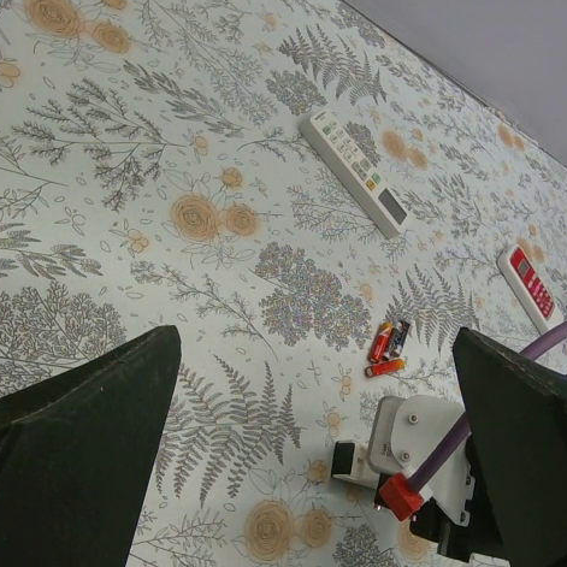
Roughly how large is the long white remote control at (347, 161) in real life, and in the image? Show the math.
Real size ≈ 14.7 cm
Opposite edges: (312, 115), (401, 232)
Size in pixels = sqrt((401 - 312)^2 + (232 - 115)^2) = 147 px
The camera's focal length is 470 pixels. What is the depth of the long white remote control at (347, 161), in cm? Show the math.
Depth = focal length * real size / size in pixels = 470 * 14.7 / 147 = 47.0 cm
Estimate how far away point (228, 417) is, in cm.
33.8
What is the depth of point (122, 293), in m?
0.32
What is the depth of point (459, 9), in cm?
62.6
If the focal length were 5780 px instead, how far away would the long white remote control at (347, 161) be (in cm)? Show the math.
Depth = focal length * real size / size in pixels = 5780 * 14.7 / 147 = 578.0 cm
